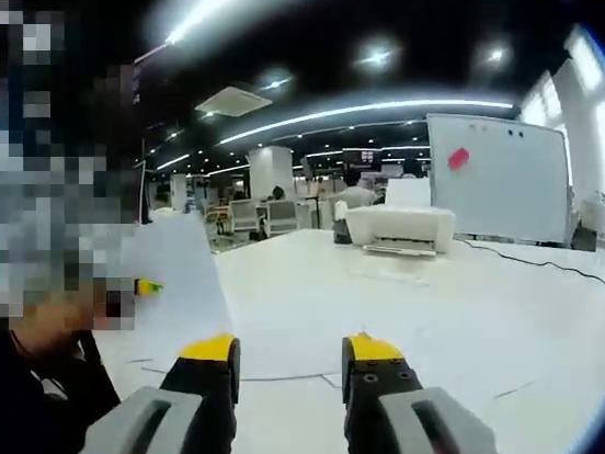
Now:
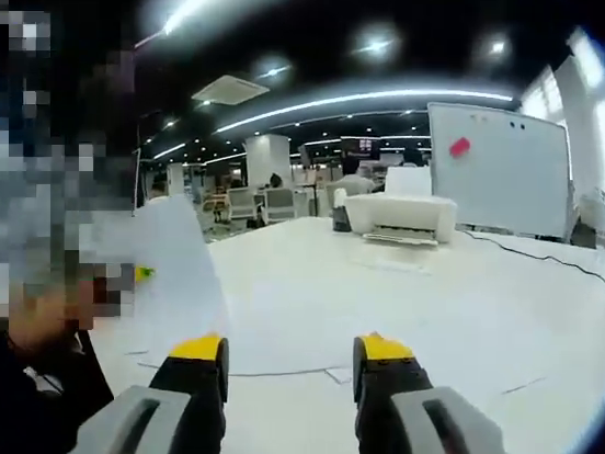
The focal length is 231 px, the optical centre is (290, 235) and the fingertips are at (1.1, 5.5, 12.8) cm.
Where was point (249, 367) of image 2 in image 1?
[251, 373]
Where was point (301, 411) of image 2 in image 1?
[298, 414]
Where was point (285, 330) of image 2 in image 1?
[285, 338]
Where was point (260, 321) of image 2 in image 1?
[262, 330]
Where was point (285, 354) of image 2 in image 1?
[285, 361]
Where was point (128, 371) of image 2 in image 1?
[133, 377]
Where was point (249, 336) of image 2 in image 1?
[252, 344]
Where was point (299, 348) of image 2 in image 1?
[298, 355]
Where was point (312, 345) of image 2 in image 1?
[310, 352]
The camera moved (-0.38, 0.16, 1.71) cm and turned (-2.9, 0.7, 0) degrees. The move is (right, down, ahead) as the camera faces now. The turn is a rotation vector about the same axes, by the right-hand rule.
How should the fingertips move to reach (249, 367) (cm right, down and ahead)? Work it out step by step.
Same point in image 1: (251, 373)
Lens distortion: too large to triangulate
Depth by eye ≈ 24.6 cm
Right of the camera ≈ -5.0 cm
Down from the camera ≈ 16.1 cm
Offset = (right, down, depth) - fingertips = (-5.0, 16.1, 24.6) - (1.1, 5.5, 12.8) = (-6.1, 10.6, 11.8) cm
Would closing now pinch that exact spot? no
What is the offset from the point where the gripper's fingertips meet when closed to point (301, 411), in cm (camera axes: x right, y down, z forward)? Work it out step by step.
Same point in image 1: (298, 414)
Lens distortion: too large to triangulate
Depth by eye ≈ 18.0 cm
Right of the camera ≈ 1.2 cm
Down from the camera ≈ 17.5 cm
Offset = (right, down, depth) - fingertips = (1.2, 17.5, 18.0) - (1.1, 5.5, 12.8) = (0.1, 12.0, 5.2) cm
Would closing now pinch that exact spot? no
